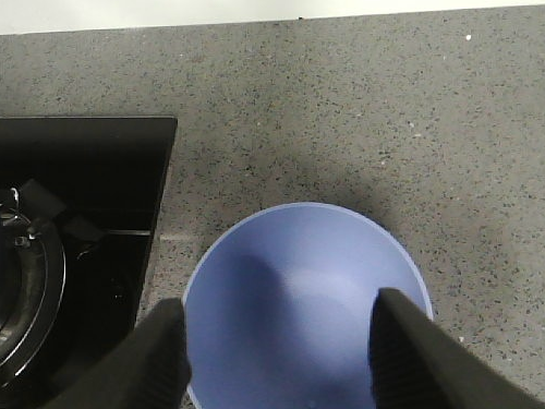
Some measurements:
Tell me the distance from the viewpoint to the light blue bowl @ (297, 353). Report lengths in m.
Close to 0.361 metres.

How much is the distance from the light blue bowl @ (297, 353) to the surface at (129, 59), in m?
About 0.324 metres.

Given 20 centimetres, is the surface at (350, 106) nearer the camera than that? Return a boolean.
false

